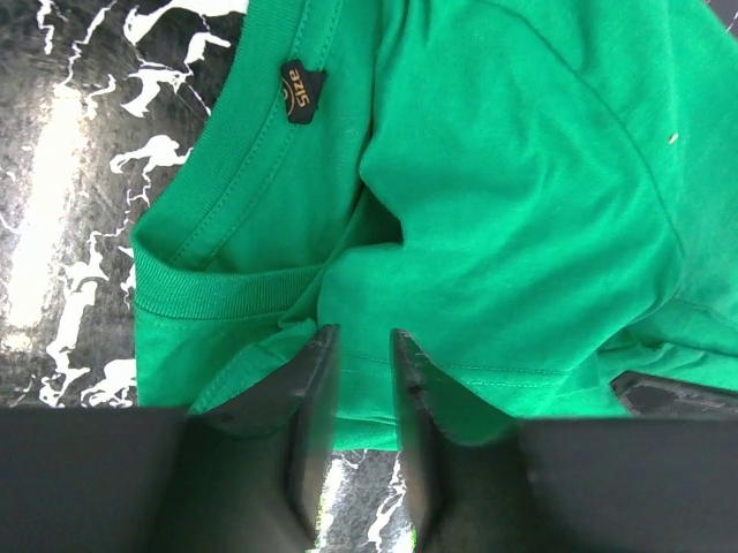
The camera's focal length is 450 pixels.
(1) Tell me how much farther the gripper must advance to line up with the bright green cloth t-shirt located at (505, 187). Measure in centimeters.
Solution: about 5.7 cm
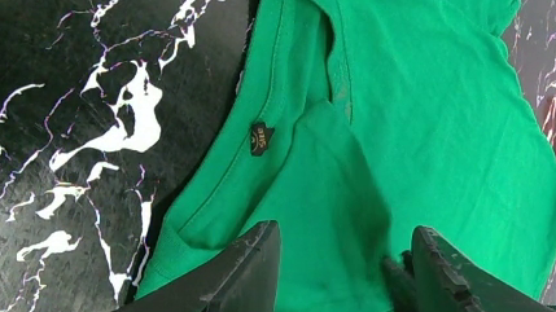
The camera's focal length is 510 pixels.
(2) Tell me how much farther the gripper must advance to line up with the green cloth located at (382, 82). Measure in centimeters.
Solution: about 19.2 cm
